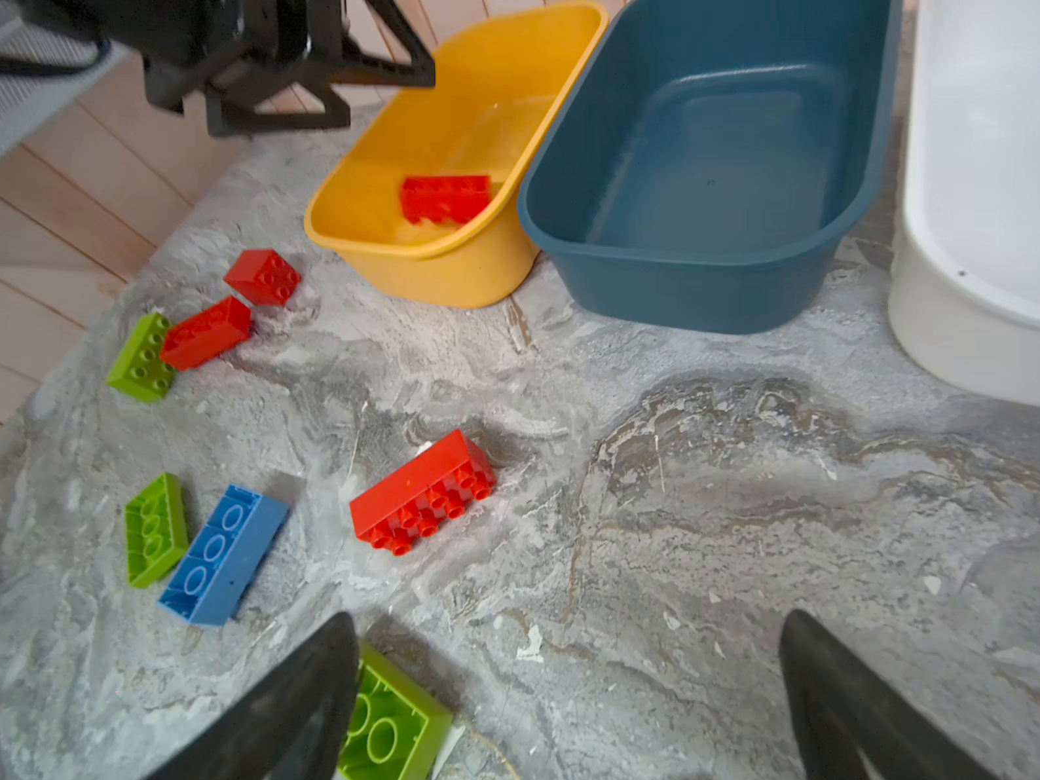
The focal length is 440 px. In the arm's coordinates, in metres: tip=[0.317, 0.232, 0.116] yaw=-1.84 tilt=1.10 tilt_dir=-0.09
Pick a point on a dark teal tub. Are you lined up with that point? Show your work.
Dark teal tub: at (704, 173)
Going straight down, the gripper lands at: (658, 673)
Offset right in the image ≈ 0.063 m
Offset up in the image ≈ 0.273 m
Image right, in the arm's axes = (cos(yaw), sin(yaw)) = (cos(-1.84), sin(-1.84)) = (-0.266, -0.964)
Image up, in the arm's axes = (-sin(yaw), cos(yaw)) = (0.964, -0.266)
Move = offset right * image right + offset up * image up = 0.063 * (-0.266, -0.964) + 0.273 * (0.964, -0.266) = (0.246, -0.133) m
Goal = tip + move = (0.317, 0.232) + (0.246, -0.133) = (0.563, 0.099) m
Length of the move = sqrt(0.246^2 + (-0.133)^2) = 0.280 m
Lined up (within 0.02 m)? 0.280 >= 0.02, so no
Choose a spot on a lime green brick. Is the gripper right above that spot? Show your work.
Lime green brick: at (398, 727)
Going straight down, the gripper lands at: (658, 673)
Offset right in the image ≈ -0.103 m
Offset up in the image ≈ -0.017 m
Image right, in the arm's axes = (cos(yaw), sin(yaw)) = (cos(-1.84), sin(-1.84)) = (-0.266, -0.964)
Image up, in the arm's axes = (-sin(yaw), cos(yaw)) = (0.964, -0.266)
Move = offset right * image right + offset up * image up = -0.103 * (-0.266, -0.964) + (-0.017) * (0.964, -0.266) = (0.011, 0.104) m
Goal = tip + move = (0.317, 0.232) + (0.011, 0.104) = (0.328, 0.336) m
Length of the move = sqrt(0.011^2 + 0.104^2) = 0.105 m
Lined up (within 0.02 m)? 0.105 >= 0.02, so no
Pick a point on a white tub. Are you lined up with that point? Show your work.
White tub: at (1014, 219)
Going straight down, the gripper lands at: (658, 673)
Offset right in the image ≈ 0.198 m
Offset up in the image ≈ 0.178 m
Image right, in the arm's axes = (cos(yaw), sin(yaw)) = (cos(-1.84), sin(-1.84)) = (-0.266, -0.964)
Image up, in the arm's axes = (-sin(yaw), cos(yaw)) = (0.964, -0.266)
Move = offset right * image right + offset up * image up = 0.198 * (-0.266, -0.964) + 0.178 * (0.964, -0.266) = (0.119, -0.238) m
Goal = tip + move = (0.317, 0.232) + (0.119, -0.238) = (0.436, -0.006) m
Length of the move = sqrt(0.119^2 + (-0.238)^2) = 0.266 m
Lined up (within 0.02 m)? 0.266 >= 0.02, so no
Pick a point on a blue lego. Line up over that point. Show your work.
Blue lego: at (215, 574)
Going straight down, the gripper lands at: (658, 673)
Offset right in the image ≈ -0.230 m
Offset up in the image ≈ 0.043 m
Image right, in the arm's axes = (cos(yaw), sin(yaw)) = (cos(-1.84), sin(-1.84)) = (-0.266, -0.964)
Image up, in the arm's axes = (-sin(yaw), cos(yaw)) = (0.964, -0.266)
Move = offset right * image right + offset up * image up = -0.230 * (-0.266, -0.964) + 0.043 * (0.964, -0.266) = (0.103, 0.210) m
Goal = tip + move = (0.317, 0.232) + (0.103, 0.210) = (0.420, 0.442) m
Length of the move = sqrt(0.103^2 + 0.210^2) = 0.234 m
Lined up before moving (within 0.02 m)? 0.234 >= 0.02, so no
